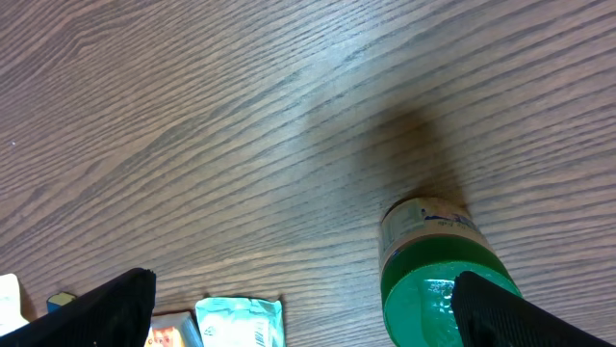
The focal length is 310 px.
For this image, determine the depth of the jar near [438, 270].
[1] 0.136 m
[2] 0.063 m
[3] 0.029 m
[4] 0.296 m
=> 1
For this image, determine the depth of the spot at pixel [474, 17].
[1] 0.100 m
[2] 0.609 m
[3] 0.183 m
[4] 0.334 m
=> 3
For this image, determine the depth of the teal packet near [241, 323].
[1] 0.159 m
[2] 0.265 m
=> 2
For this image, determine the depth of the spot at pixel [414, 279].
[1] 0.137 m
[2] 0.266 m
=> 1
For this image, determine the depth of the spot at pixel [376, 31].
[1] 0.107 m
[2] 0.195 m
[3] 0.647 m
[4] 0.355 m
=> 2
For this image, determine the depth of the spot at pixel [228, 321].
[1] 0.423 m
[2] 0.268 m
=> 2
